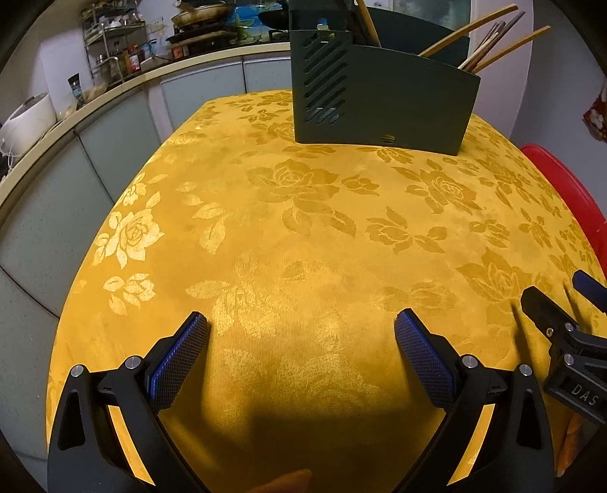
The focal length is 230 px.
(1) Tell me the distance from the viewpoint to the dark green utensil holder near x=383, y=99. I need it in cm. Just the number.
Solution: 19.0
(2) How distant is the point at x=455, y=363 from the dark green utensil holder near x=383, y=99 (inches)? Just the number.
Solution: 9.2
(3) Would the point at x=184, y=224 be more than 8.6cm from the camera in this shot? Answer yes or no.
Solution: Yes
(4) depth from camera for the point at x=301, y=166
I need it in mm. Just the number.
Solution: 208
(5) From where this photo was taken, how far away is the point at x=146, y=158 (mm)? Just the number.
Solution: 771
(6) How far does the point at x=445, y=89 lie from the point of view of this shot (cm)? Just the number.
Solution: 16.6
